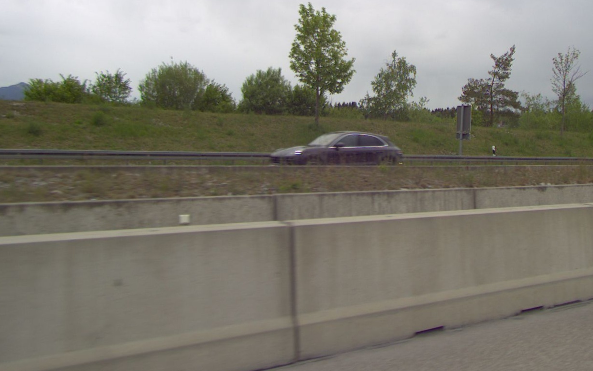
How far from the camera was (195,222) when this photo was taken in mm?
5662

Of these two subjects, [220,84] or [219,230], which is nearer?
[219,230]

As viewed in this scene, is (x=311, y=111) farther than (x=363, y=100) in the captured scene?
No

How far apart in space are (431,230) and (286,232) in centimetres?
261

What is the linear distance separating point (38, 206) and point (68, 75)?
26.8 metres

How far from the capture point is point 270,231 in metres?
6.03

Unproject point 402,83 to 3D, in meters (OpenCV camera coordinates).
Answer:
(9.09, -8.39, 39.53)

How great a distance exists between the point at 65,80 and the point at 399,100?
2375 cm

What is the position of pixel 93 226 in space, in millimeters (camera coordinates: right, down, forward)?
(-2097, 397, 5264)

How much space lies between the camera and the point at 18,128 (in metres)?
22.2

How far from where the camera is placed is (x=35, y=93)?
91.3 ft

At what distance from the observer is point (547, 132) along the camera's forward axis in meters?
39.8

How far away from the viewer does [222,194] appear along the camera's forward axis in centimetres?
637

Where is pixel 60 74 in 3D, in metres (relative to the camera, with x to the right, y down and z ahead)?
(-13.56, -6.22, 28.91)

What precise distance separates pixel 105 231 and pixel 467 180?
5929 mm

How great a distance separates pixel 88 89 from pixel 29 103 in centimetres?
552

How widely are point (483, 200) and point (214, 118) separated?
72.7ft

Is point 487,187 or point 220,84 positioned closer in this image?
point 487,187

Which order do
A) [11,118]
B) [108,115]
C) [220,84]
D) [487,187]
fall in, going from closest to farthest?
[487,187], [11,118], [108,115], [220,84]

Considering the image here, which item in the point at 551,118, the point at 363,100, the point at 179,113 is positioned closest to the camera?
the point at 179,113

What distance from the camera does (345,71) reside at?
2761cm

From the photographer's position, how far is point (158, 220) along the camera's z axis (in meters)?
5.50

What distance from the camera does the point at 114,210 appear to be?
5333 mm
